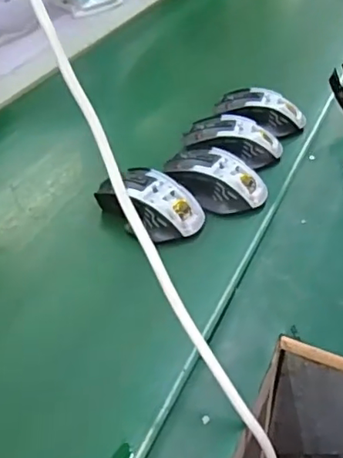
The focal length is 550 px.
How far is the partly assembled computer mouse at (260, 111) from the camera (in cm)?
71.6
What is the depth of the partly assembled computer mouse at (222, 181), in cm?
59.6
